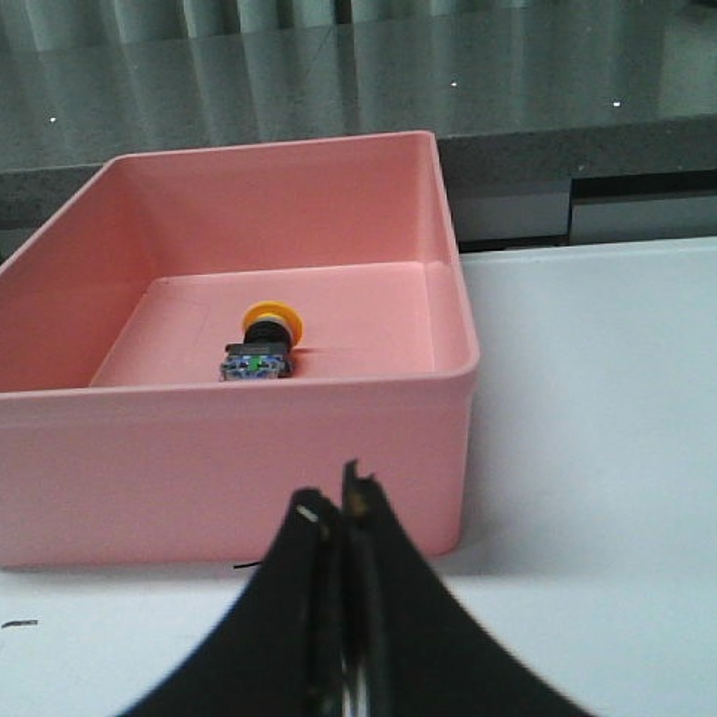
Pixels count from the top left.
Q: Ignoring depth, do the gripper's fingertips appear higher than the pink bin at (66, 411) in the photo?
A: no
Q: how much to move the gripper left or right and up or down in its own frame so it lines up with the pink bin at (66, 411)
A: 10.3cm left and 5.3cm down
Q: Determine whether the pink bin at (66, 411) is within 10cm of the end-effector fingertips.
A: no
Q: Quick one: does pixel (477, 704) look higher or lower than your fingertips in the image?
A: lower
